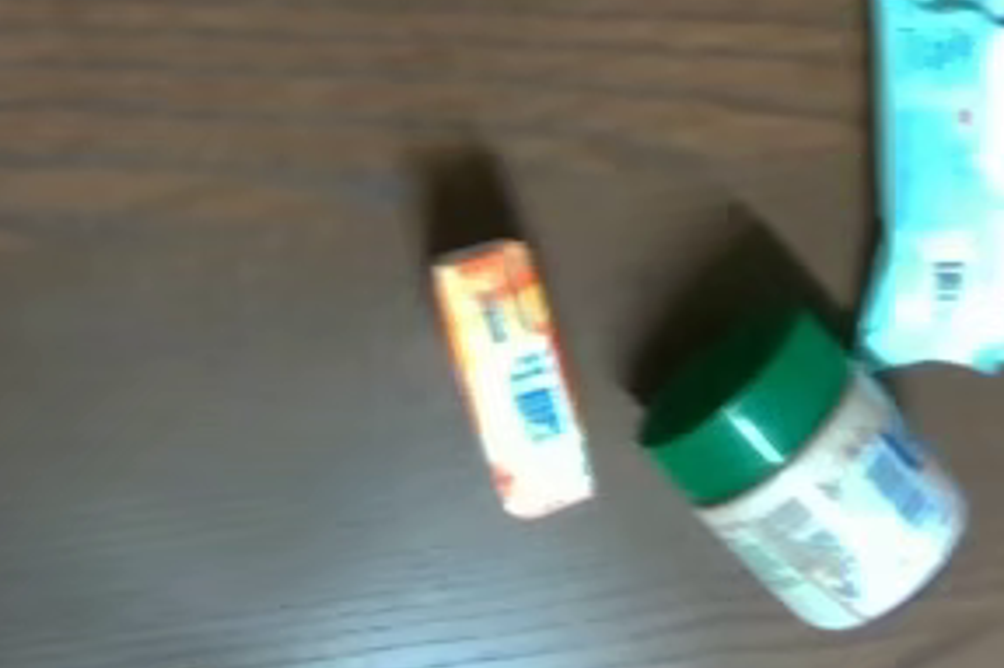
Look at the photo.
### Sweeping across the image from its left edge, which of the green-lidded jar or the packet seen at (x=984, y=57) would the gripper draw level with first?
The green-lidded jar.

### Should I tell a person facing the camera to turn to their right from the packet seen at (x=984, y=57) to find the green-lidded jar?
Yes.

